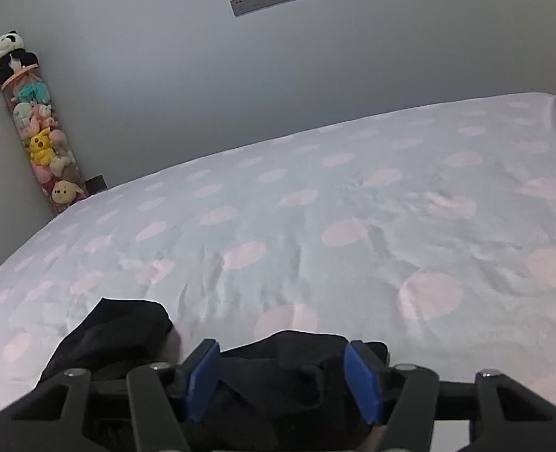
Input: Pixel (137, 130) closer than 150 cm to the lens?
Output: nope
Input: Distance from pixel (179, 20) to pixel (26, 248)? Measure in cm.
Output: 141.2
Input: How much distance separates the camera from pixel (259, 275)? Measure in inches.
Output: 20.0
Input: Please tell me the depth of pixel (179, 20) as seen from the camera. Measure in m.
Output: 1.816
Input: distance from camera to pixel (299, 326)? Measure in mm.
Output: 398
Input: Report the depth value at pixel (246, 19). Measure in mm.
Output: 1783
